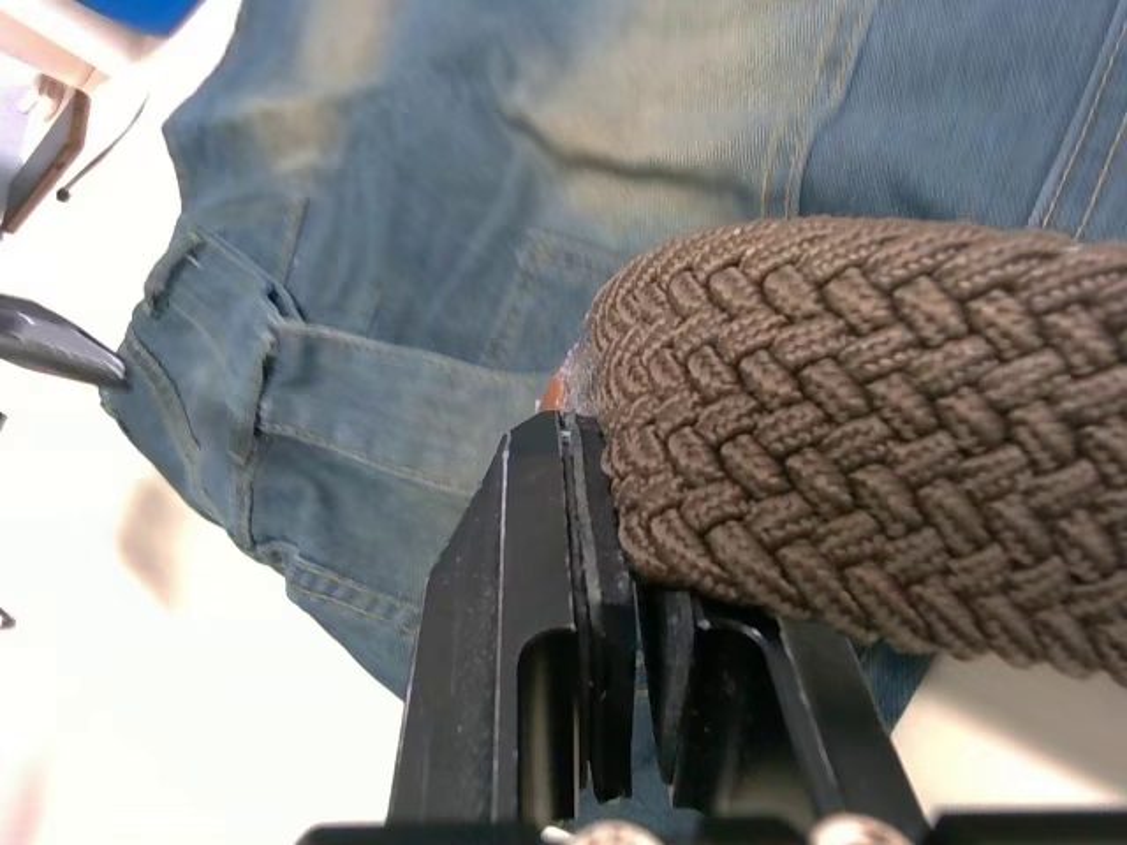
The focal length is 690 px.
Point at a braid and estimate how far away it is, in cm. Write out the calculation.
Location: (844, 456)
Edge pixels: (857, 219), (857, 639)
Size in pixels = 639 - 219 = 420 px
Actual size ≈ 3.9 cm
Depth = focal length * actual size / size in pixels = 690 * 3.9 / 420 = 6.4 cm
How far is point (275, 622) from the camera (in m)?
0.31
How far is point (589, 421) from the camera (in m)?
0.08
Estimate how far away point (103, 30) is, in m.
0.55
